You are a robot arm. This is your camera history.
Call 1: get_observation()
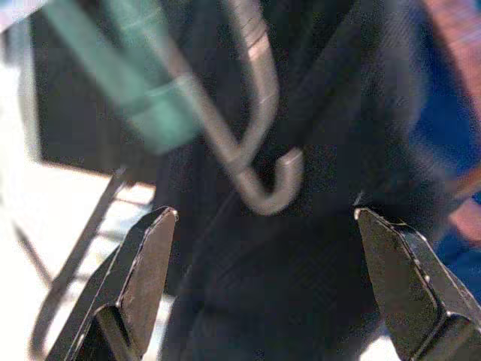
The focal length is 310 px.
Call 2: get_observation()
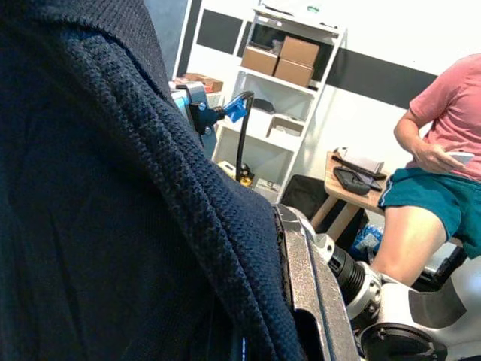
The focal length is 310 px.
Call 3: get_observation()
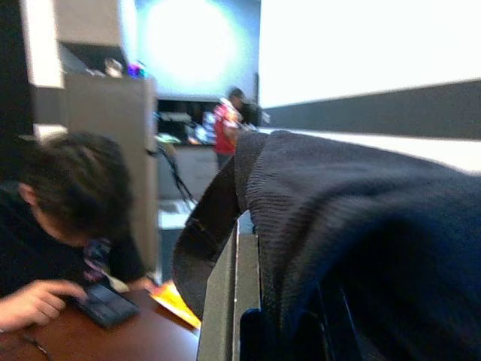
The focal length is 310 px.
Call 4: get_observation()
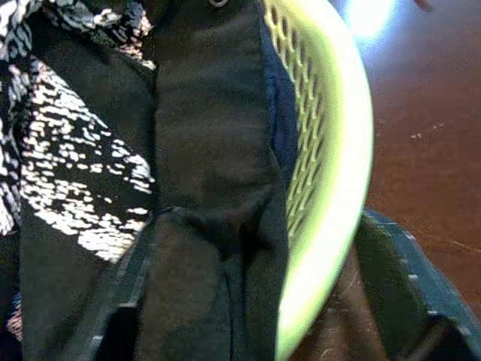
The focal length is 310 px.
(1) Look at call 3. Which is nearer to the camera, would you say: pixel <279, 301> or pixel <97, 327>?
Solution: pixel <279, 301>
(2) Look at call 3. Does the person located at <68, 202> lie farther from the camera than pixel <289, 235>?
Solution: Yes
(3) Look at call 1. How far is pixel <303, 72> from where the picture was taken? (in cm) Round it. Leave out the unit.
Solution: 11
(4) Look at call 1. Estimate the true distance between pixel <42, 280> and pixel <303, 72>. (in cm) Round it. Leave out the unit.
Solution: 81
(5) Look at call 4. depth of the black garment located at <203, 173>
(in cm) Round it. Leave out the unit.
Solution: 12
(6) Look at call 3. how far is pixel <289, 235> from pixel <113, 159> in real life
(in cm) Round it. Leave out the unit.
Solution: 58
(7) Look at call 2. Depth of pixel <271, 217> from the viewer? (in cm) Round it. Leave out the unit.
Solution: 8
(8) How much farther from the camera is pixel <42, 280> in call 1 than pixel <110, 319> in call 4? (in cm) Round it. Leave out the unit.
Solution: 64
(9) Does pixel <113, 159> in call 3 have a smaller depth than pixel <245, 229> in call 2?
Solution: No
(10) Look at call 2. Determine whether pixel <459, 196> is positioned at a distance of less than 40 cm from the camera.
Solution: No
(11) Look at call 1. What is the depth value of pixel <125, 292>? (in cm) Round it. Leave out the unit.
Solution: 7
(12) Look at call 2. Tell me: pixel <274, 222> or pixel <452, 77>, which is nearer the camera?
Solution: pixel <274, 222>
